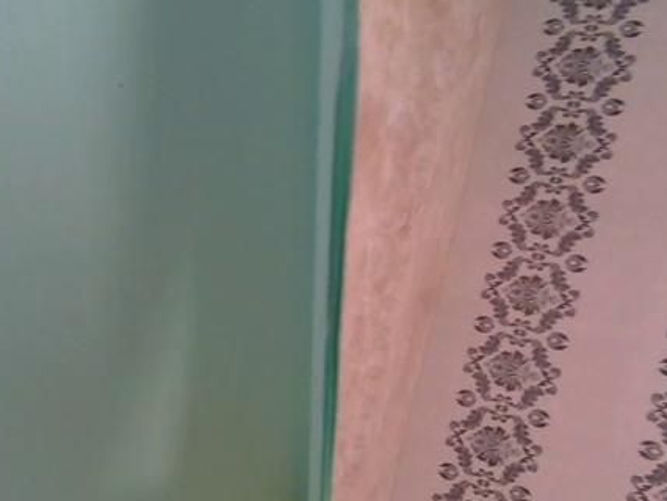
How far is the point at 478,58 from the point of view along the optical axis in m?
0.48

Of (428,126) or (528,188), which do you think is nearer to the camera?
(428,126)

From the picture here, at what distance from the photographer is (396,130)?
360 mm

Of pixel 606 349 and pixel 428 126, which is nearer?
pixel 428 126

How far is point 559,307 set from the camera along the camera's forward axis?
0.47 metres

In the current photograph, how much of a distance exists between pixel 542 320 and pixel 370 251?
0.18 meters

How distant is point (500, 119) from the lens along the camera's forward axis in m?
0.51

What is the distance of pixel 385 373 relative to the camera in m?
0.42

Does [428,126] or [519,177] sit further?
[519,177]

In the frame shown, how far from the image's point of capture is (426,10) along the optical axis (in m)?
0.37

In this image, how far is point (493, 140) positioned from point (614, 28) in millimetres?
116

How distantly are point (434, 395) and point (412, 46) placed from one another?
267mm

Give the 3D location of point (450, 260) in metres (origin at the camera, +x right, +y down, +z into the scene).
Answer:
(0.094, 0.009, 0.502)

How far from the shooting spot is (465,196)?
50.6cm

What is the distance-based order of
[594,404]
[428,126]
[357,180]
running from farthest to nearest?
[594,404]
[428,126]
[357,180]

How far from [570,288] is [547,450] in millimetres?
121

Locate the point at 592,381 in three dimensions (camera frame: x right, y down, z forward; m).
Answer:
(0.189, 0.096, 0.448)

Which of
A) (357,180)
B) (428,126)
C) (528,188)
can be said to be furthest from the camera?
(528,188)

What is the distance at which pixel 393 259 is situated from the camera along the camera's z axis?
395mm

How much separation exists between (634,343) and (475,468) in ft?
0.49

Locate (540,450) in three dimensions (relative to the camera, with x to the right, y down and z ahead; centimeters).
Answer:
(15.5, 14.9, 45.2)

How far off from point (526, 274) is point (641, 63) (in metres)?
0.17

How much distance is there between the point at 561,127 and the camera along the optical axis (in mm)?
487
